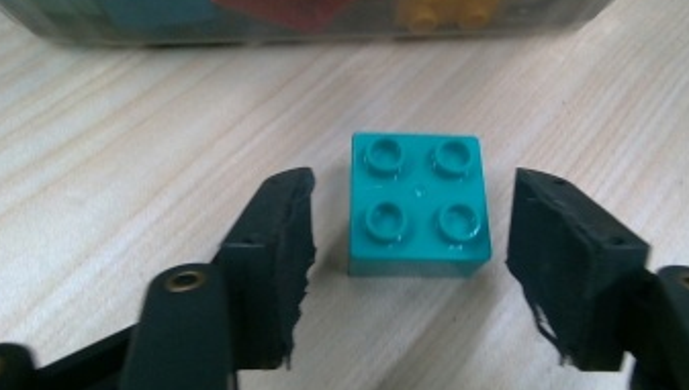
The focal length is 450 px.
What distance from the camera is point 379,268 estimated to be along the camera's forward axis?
108 millimetres

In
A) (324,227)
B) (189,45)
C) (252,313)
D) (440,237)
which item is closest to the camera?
(252,313)

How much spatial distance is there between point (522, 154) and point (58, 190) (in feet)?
0.428

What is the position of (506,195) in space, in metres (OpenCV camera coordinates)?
(0.046, 0.000, 0.123)

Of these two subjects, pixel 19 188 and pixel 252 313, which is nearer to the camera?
pixel 252 313

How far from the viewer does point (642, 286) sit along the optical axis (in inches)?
2.62

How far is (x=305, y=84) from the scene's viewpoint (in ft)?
0.451

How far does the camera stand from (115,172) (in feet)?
0.415

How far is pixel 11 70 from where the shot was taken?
0.139 metres

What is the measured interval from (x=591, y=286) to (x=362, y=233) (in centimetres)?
4.2

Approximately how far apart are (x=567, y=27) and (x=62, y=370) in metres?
0.158

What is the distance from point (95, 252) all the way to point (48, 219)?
17 millimetres

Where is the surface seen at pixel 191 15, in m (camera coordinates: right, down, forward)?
(-0.043, -0.051, 0.127)

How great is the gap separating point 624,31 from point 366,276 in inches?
4.93

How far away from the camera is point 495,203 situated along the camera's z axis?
0.402ft

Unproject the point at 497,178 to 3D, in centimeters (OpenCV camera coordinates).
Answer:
(4.4, -0.5, 12.5)

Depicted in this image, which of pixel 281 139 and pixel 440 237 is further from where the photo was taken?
pixel 281 139

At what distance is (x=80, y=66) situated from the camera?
14.0 centimetres

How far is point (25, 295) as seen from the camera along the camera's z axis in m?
0.114

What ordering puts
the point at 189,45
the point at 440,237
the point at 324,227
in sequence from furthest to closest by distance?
the point at 189,45 → the point at 324,227 → the point at 440,237

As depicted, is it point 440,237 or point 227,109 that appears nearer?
point 440,237

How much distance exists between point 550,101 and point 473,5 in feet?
0.128

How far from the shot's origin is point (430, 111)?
134mm
